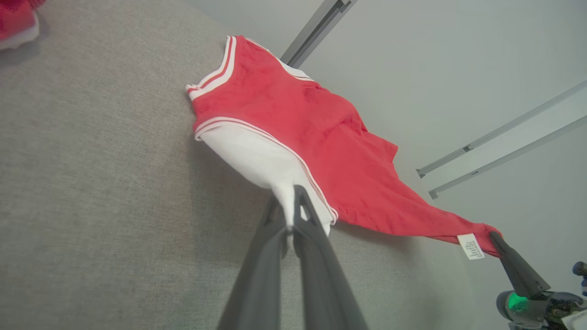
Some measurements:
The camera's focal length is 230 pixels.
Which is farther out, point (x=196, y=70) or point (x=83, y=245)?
I think point (x=196, y=70).
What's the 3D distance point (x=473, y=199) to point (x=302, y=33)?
They're about 107.2 cm apart.
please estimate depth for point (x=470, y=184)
Around 105.3 cm.
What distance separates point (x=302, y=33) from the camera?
Its depth is about 61.4 cm.
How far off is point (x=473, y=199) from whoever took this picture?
Around 103.8 cm.
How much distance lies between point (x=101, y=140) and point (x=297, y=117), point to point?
It's about 20.7 cm.
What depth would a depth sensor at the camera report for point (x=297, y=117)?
Around 29.8 cm.
